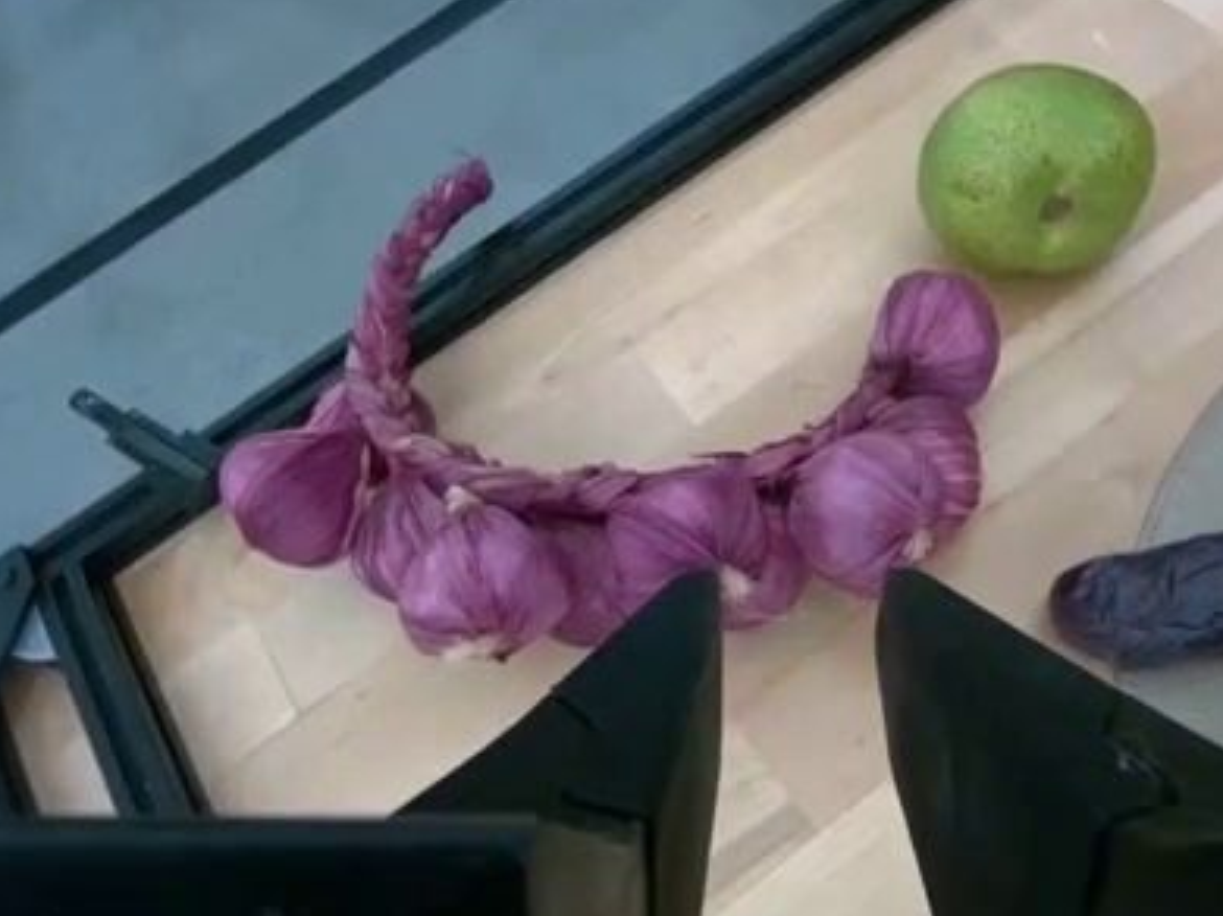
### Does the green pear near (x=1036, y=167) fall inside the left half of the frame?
no

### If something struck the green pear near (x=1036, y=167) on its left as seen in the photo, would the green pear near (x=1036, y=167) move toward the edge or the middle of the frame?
the edge

